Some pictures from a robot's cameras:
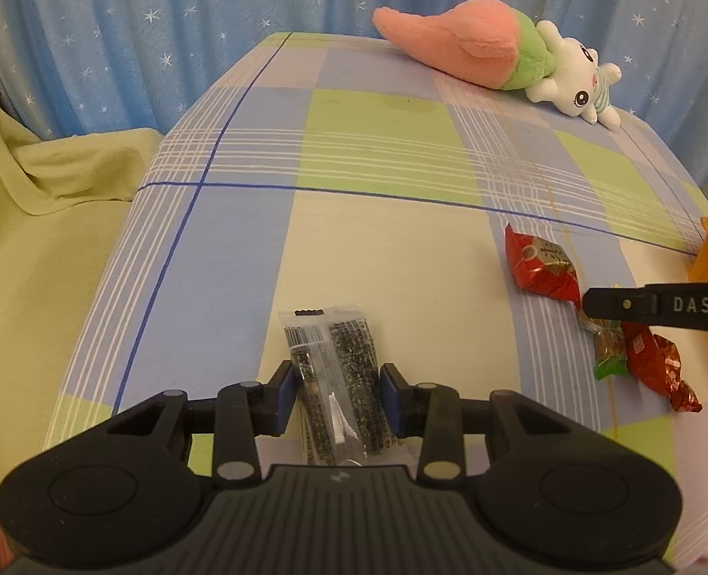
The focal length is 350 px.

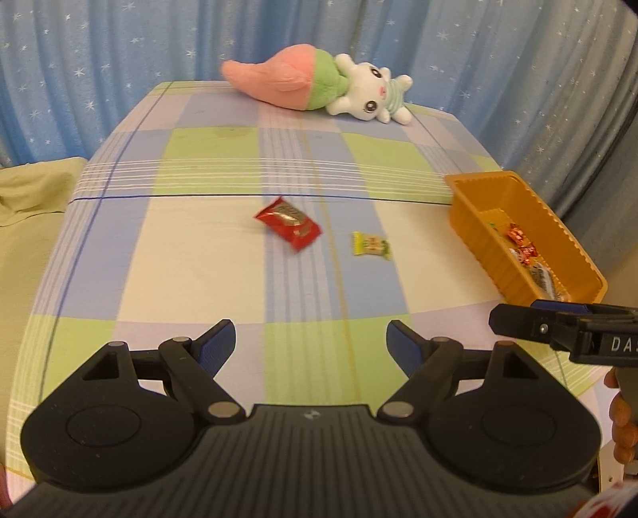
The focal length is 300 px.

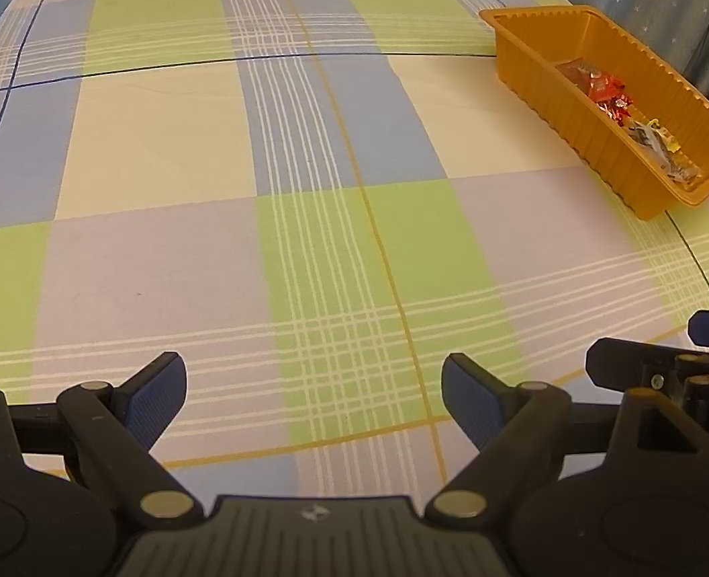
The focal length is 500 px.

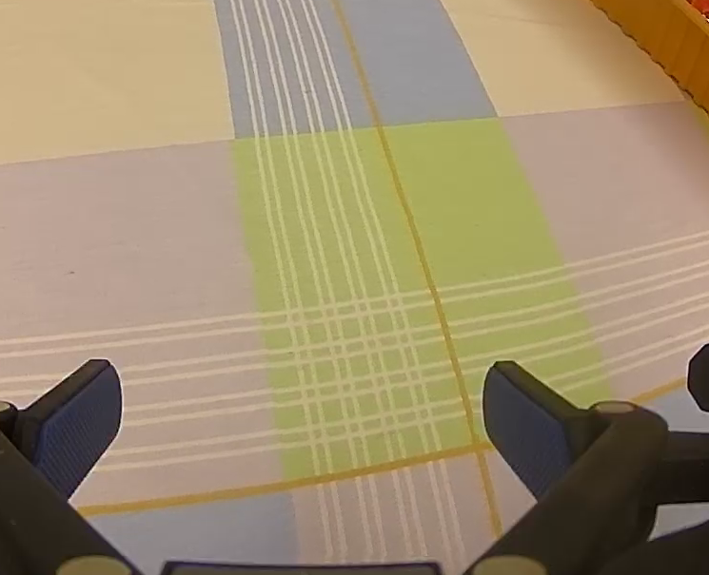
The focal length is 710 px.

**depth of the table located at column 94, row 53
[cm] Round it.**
Somewhere near 36 cm.

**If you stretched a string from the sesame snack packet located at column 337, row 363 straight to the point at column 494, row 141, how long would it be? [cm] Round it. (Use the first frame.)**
Estimated: 29 cm.

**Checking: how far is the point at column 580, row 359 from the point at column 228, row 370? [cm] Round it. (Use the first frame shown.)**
I'd say 22 cm.

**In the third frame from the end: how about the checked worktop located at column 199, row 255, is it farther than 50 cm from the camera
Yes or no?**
No.

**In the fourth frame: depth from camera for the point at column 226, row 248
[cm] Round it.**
Close to 31 cm.

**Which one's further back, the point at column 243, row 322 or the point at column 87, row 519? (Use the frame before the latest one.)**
The point at column 243, row 322 is farther.

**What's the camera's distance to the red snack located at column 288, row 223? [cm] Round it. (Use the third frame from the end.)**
Close to 31 cm.

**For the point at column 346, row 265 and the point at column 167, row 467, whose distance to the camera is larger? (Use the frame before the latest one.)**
The point at column 346, row 265 lies farther out.

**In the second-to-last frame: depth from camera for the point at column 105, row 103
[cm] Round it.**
37 cm, roughly.

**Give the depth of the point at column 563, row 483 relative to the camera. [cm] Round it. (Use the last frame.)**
Roughly 8 cm from the viewpoint.

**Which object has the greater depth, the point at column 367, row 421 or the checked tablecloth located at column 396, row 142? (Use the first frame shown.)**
The checked tablecloth located at column 396, row 142.

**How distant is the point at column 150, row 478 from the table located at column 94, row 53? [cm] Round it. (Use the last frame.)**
Just about 24 cm.

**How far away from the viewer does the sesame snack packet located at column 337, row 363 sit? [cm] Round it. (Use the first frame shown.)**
Depth: 15 cm.

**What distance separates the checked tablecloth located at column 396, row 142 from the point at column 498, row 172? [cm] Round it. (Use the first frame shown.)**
I'd say 10 cm.

